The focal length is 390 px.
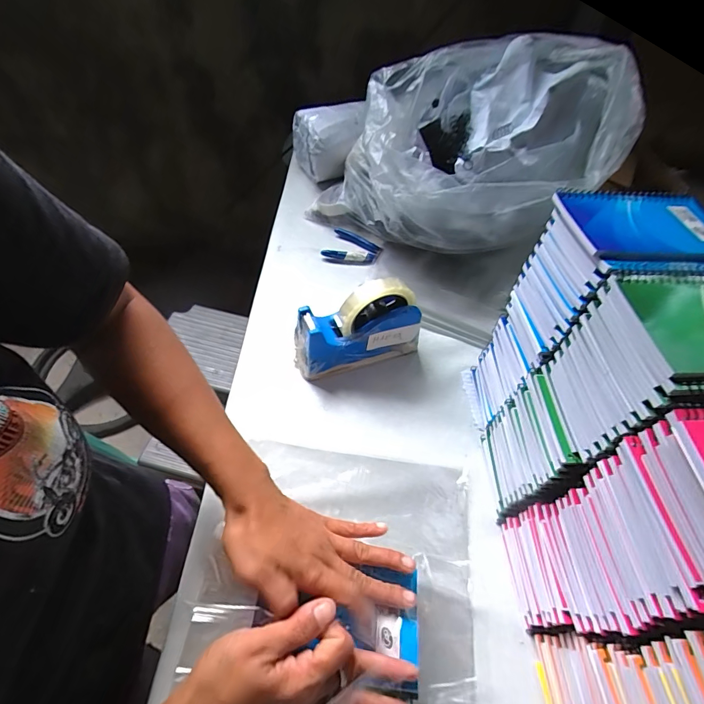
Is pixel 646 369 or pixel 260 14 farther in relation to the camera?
pixel 260 14

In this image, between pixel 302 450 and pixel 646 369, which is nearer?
pixel 646 369

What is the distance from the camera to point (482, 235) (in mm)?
564

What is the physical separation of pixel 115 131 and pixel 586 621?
58.07 inches

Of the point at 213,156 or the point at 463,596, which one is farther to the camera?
the point at 213,156

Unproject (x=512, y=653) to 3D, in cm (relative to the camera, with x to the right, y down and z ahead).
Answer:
(14.6, 27.5, 35.3)

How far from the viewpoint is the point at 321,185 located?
29.66 inches

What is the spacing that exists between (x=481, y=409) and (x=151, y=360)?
38.1 cm

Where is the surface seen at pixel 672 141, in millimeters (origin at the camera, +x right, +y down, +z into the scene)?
(667, -438, 806)

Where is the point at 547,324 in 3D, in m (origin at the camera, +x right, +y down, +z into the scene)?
(0.174, -0.025, 0.344)

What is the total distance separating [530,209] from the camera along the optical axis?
0.512 metres

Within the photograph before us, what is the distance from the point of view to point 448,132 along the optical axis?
1.871ft

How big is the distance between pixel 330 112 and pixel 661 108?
0.588 m

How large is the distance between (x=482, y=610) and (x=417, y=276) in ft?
1.522

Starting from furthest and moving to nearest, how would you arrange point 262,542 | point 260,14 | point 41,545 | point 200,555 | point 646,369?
point 260,14 → point 200,555 → point 262,542 → point 646,369 → point 41,545

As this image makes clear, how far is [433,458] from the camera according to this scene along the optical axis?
1.493 ft

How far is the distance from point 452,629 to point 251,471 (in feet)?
0.786

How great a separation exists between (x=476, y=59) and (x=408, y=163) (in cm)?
20.5

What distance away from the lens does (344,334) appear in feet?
1.580

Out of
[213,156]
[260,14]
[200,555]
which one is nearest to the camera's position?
[200,555]

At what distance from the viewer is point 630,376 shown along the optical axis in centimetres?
25.2

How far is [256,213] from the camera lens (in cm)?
122.5

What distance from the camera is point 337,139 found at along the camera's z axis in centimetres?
70.3
